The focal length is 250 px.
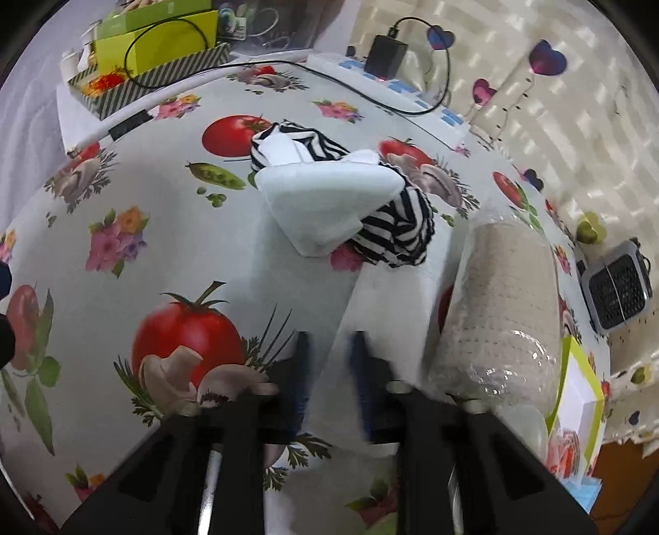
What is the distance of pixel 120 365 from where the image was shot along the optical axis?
97 millimetres

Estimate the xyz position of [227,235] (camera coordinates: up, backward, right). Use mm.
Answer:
(25, -145, -62)

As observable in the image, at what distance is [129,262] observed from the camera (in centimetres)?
12.2

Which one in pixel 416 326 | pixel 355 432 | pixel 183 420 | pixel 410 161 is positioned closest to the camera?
pixel 183 420

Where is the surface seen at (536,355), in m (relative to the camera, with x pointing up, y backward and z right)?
(-0.038, -0.086, 0.099)

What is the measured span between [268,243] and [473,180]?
0.250 m

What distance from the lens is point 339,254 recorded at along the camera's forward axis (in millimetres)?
158

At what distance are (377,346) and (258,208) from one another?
114 millimetres

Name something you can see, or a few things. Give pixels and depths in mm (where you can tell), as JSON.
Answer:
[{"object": "plastic-wrapped beige knit roll", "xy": [507, 309], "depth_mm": 104}, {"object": "small heater", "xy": [618, 288]}, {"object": "folded white cloth", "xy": [330, 202], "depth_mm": 125}, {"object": "black-and-white striped garment", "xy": [396, 235], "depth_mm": 148}]

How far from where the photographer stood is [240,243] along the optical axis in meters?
0.145

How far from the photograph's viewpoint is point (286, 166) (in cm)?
12.8

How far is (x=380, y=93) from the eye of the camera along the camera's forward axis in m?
0.269

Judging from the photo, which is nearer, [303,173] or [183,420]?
[183,420]

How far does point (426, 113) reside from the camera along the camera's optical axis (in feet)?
0.845

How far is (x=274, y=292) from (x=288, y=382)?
65 millimetres

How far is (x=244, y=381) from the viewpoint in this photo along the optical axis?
114 mm

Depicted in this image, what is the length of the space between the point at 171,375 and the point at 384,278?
0.138m

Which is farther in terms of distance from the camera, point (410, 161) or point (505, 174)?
point (505, 174)
